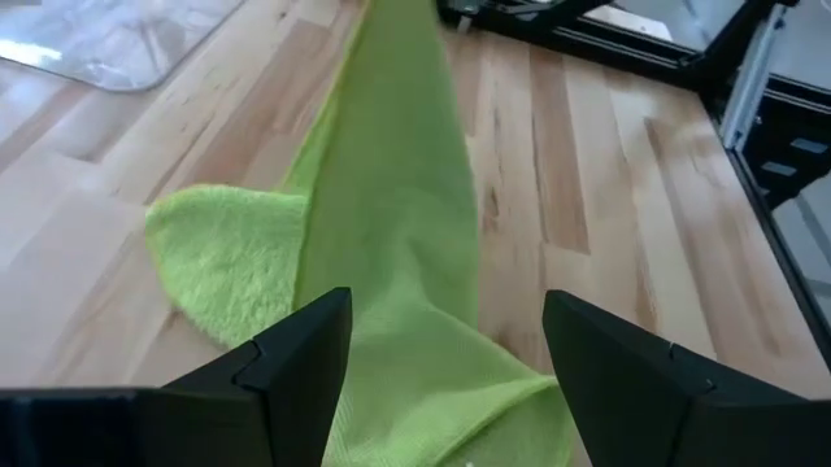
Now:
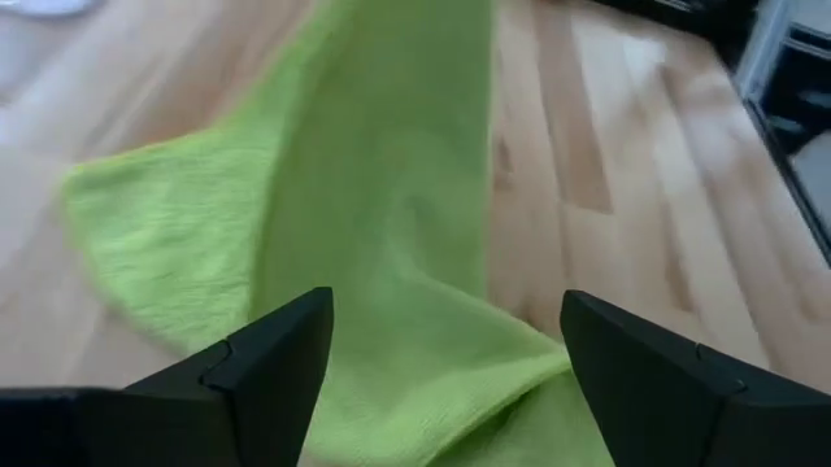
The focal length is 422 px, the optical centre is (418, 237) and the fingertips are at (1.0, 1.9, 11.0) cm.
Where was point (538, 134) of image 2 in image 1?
[526, 183]
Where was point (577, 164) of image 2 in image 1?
[559, 209]
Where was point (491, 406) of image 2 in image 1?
[473, 426]
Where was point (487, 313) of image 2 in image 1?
[469, 338]
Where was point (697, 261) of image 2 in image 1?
[666, 296]
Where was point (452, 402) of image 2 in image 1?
[442, 422]
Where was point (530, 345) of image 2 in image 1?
[507, 369]
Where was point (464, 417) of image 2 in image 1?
[451, 436]
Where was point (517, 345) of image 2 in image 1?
[493, 367]
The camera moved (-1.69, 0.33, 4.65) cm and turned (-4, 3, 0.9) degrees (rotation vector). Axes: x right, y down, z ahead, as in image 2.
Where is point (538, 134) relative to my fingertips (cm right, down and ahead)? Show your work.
In image 1: (526, 183)
Lens distortion: small
Without the rotation = (526, 183) rotated by (4, -3, -0.9) degrees = (503, 152)
Parallax in x = 503 − 538 = -35 px
Pixels from centre = 503 − 418 = 85 px
Depth = (focal length × move right − pixels from centre × move ahead) ÷ parallax = (422 × (-1.69) − 85 × 4.65) ÷ (-35) = (-713.18 − 395.25) ÷ (-35) = -1108.43 ÷ (-35) = 31.7 cm
Right of the camera = (x − centre x) × depth ÷ focal length = (538 − 418) × 31.7 ÷ 422 = 9.0 cm
Down from the camera = (y − centre y) × depth ÷ focal length = (134 − 237) × 31.7 ÷ 422 = -7.7 cm
Offset = (right, down, depth) − fingertips = (9.0, -7.7, 31.7) − (1.0, 1.9, 11.0) = (8.0, -9.6, 20.7) cm
Would the fingertips close on that exact spot? no
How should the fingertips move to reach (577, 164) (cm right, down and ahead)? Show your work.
In image 1: (559, 209)
Lens distortion: small
Without the rotation = (559, 209) rotated by (4, -3, -0.9) degrees = (535, 178)
Parallax in x = 535 − 577 = -42 px
Pixels from centre = 535 − 418 = 117 px
Depth = (focal length × move right − pixels from centre × move ahead) ÷ parallax = (422 × (-1.69) − 117 × 4.65) ÷ (-42) = (-713.18 − 544.05) ÷ (-42) = -1257.23 ÷ (-42) = 29.9 cm
Right of the camera = (x − centre x) × depth ÷ focal length = (577 − 418) × 29.9 ÷ 422 = 11.3 cm
Down from the camera = (y − centre y) × depth ÷ focal length = (164 − 237) × 29.9 ÷ 422 = -5.2 cm
Offset = (right, down, depth) − fingertips = (11.3, -5.2, 29.9) − (1.0, 1.9, 11.0) = (10.3, -7.1, 18.9) cm
Would the fingertips close on that exact spot? no
